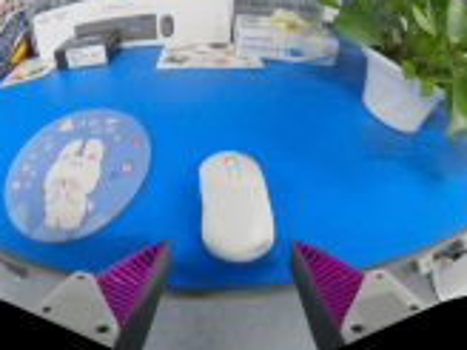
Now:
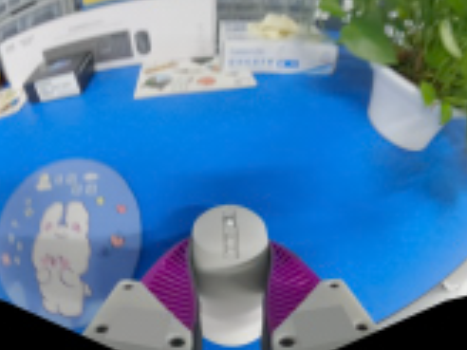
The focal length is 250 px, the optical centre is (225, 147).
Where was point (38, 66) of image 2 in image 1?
[69, 39]
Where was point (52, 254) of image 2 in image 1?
[64, 178]
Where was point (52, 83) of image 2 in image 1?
[82, 52]
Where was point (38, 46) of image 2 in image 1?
[70, 21]
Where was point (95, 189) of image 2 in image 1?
[114, 129]
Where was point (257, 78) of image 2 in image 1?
[265, 62]
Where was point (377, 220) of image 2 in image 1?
[362, 177]
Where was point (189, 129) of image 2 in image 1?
[201, 93]
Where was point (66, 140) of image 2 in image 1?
[91, 96]
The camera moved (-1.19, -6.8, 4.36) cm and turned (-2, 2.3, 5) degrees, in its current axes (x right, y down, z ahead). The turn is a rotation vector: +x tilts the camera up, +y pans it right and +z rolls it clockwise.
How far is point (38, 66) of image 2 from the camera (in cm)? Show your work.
Match in image 1: (69, 39)
Lens distortion: too large to triangulate
Depth by eye ≈ 40.7 cm
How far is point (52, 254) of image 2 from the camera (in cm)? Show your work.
Match in image 1: (64, 178)
Lens distortion: too large to triangulate
Depth by eye ≈ 19.3 cm
